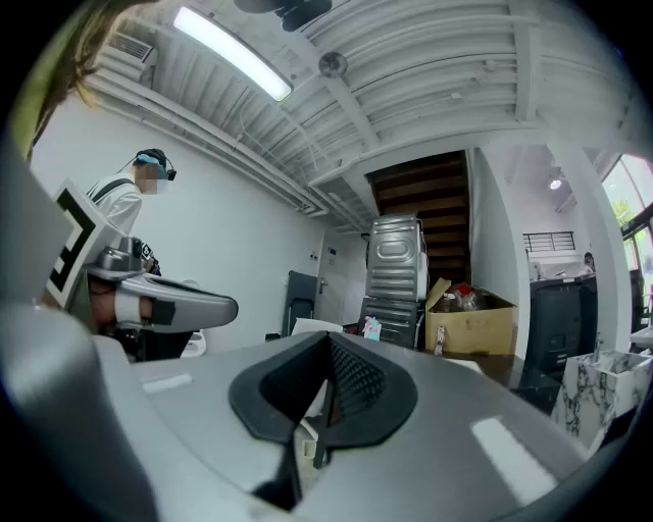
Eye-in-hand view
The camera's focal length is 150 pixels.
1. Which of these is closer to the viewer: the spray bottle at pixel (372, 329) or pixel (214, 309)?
Pixel (214, 309)
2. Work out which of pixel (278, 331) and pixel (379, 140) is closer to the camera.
Pixel (379, 140)
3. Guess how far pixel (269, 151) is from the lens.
177 cm
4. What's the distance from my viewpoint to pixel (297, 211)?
266 cm
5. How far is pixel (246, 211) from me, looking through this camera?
194 cm
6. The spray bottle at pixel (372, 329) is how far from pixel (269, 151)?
232 cm
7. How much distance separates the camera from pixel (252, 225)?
201 cm
